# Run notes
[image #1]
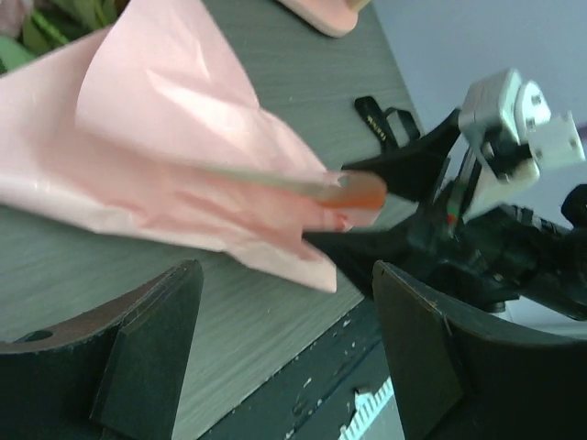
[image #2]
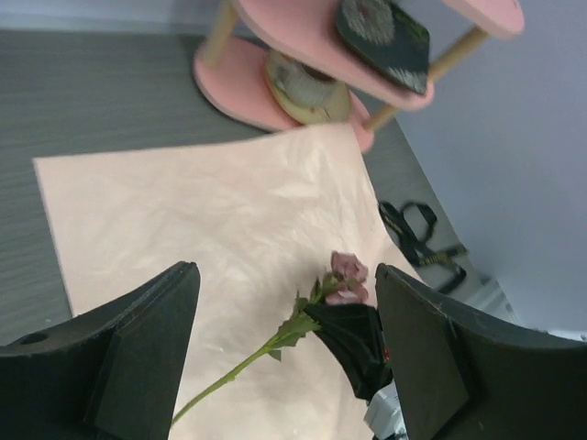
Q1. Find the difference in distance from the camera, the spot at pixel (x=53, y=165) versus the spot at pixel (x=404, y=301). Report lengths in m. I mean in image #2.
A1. 0.363

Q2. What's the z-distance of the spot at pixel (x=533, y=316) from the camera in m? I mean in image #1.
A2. 0.746

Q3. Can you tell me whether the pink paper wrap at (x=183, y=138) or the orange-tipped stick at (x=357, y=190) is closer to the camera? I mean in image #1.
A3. pink paper wrap

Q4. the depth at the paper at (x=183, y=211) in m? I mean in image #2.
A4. 0.538

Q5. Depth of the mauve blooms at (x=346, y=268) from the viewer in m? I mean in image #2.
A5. 0.507

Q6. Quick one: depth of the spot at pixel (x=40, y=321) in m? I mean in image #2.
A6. 0.407

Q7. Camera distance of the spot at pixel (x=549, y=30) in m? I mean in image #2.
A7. 0.664

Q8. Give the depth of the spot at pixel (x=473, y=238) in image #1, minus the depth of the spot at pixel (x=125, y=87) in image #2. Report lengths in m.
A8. -0.330

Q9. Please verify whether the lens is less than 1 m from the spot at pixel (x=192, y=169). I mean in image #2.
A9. Yes.

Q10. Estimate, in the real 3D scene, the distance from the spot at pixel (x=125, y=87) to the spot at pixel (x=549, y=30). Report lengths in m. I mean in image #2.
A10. 0.762

